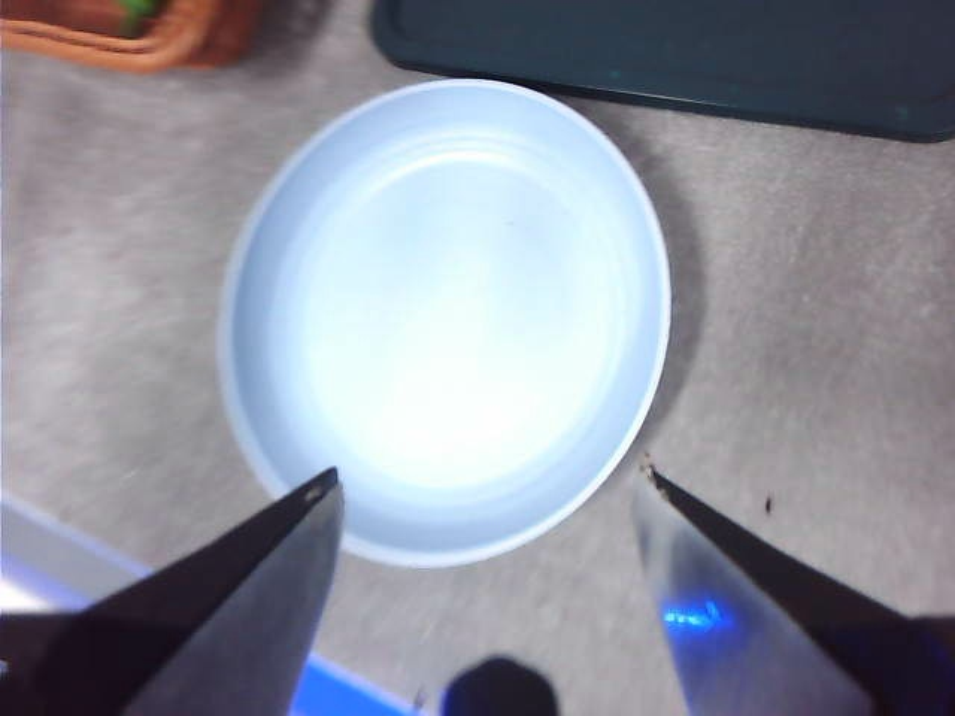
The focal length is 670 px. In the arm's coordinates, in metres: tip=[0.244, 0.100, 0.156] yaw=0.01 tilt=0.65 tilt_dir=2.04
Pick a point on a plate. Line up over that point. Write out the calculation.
Plate: pixel (445, 321)
Where the gripper would land: (591, 490)
Error right in the image ~ -0.067 m
Error up in the image ~ 0.074 m
Image right, in the arm's axes = (cos(yaw), sin(yaw)) = (cos(0.01), sin(0.01)) = (1.000, 0.010)
Image up, in the arm's axes = (-sin(yaw), cos(yaw)) = (-0.010, 1.000)
Move = error right * image right + error up * image up = -0.067 * (1.000, 0.010) + 0.074 * (-0.010, 1.000) = (-0.068, 0.073) m
Goal = tip + move = (0.244, 0.100) + (-0.068, 0.073) = (0.176, 0.173) m
Distance to move = sqrt((-0.068)**2 + 0.073**2) = 0.100 m
Already lined up (within 0.02 m)? 0.100 >= 0.02, so no
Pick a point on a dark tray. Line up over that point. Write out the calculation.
Dark tray: pixel (851, 66)
Where the gripper would land: (591, 490)
Error right in the image ~ 0.101 m
Error up in the image ~ 0.160 m
Image right, in the arm's axes = (cos(yaw), sin(yaw)) = (cos(0.01), sin(0.01)) = (1.000, 0.010)
Image up, in the arm's axes = (-sin(yaw), cos(yaw)) = (-0.010, 1.000)
Move = error right * image right + error up * image up = 0.101 * (1.000, 0.010) + 0.160 * (-0.010, 1.000) = (0.099, 0.161) m
Goal = tip + move = (0.244, 0.100) + (0.099, 0.161) = (0.343, 0.261) m
Distance to move = sqrt(0.099**2 + 0.161**2) = 0.189 m
Already lined up (within 0.02 m)? 0.189 >= 0.02, so no
